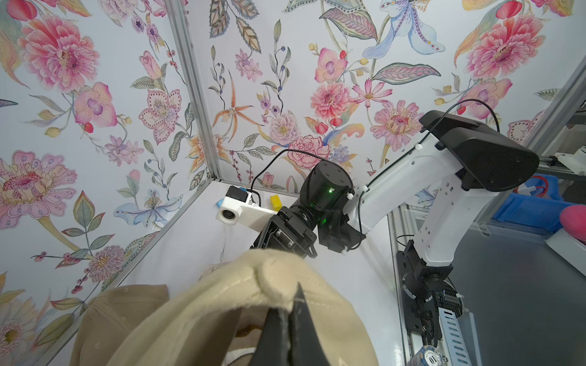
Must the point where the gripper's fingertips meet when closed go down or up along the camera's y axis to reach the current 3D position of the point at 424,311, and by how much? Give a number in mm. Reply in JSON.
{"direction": "down", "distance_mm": 240}

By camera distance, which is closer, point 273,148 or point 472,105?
point 472,105

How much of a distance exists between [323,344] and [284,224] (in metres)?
0.197

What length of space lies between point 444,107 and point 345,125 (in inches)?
10.70

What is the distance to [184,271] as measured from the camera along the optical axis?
1.864 ft

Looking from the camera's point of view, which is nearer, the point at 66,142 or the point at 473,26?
the point at 66,142

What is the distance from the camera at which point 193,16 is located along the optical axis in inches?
24.63

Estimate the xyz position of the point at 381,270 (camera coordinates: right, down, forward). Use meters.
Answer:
(0.256, 0.241, 0.572)

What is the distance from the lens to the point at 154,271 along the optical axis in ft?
1.863

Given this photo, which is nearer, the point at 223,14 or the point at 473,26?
the point at 473,26

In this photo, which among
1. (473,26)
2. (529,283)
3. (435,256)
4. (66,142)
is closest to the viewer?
(435,256)

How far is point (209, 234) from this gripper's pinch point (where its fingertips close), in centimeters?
63.5

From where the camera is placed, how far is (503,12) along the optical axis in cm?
44.9

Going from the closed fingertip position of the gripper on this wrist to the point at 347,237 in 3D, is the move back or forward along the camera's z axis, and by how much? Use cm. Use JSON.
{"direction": "forward", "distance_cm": 26.5}

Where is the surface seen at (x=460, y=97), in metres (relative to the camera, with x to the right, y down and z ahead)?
(0.458, -0.204, 0.553)

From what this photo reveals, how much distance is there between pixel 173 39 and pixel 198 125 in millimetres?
273

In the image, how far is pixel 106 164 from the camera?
1.724ft

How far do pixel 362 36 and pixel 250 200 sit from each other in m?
0.505

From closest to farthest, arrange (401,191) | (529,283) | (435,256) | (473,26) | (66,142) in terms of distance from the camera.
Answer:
(401,191), (435,256), (66,142), (473,26), (529,283)

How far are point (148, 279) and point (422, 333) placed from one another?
68.2cm

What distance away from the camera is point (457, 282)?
54.7 centimetres

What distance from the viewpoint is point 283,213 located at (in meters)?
0.294

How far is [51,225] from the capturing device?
0.439 metres

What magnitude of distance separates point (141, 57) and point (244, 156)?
43.2 centimetres

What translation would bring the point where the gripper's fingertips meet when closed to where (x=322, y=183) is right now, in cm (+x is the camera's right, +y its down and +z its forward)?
(4.9, -4.3, 22.5)

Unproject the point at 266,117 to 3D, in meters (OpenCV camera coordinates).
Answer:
(-0.086, -0.206, 0.739)

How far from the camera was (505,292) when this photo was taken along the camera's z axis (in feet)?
1.732
